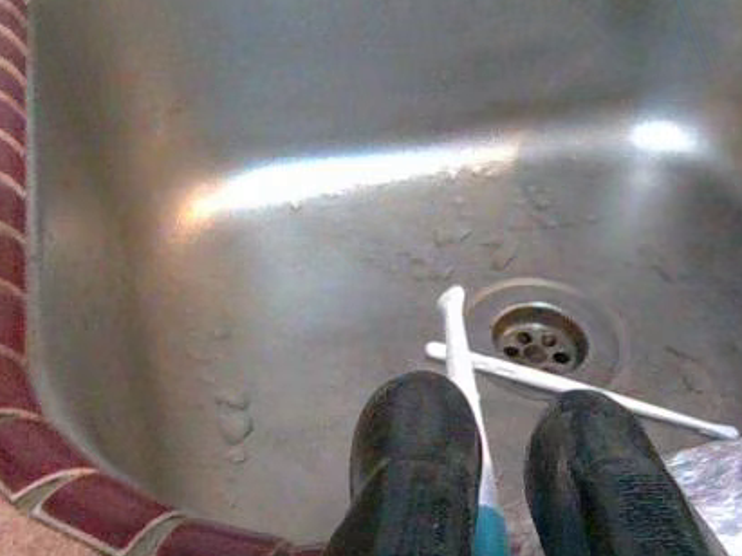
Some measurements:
**Question:** To slide the drain away from the centre of the photo, which side of it should you push on, right or left?
**Answer:** Left

**Question:** Between the drain and the image centre, which has the smaller pixel x-coordinate, the object or the centre?
**Answer:** The centre

